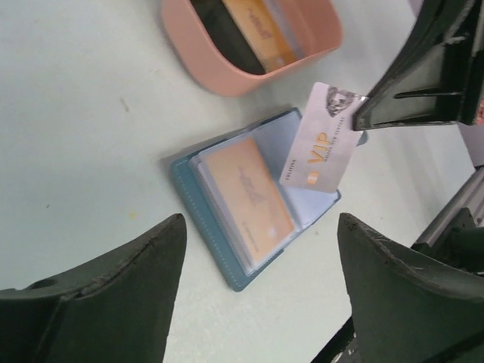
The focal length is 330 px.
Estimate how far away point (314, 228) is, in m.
0.305
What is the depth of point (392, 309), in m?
0.087
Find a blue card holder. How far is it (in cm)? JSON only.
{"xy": [283, 122], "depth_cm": 29.8}
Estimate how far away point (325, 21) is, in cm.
34.9
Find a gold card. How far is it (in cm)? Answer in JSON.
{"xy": [235, 164], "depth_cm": 24.9}
